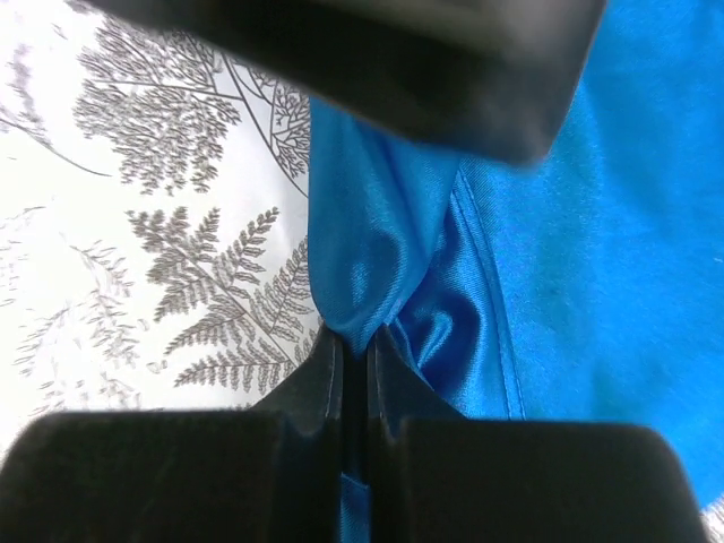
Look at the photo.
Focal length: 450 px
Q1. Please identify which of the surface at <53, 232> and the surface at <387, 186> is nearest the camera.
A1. The surface at <387, 186>

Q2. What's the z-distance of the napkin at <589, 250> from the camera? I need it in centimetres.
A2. 14.5 cm

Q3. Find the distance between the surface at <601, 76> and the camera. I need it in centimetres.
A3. 13.5 cm

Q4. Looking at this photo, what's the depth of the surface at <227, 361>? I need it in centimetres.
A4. 16.3 cm

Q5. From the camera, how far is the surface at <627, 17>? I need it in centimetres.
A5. 13.0 cm

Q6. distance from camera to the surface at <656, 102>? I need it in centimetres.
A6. 13.6 cm

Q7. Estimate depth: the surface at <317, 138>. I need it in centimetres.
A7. 13.6 cm

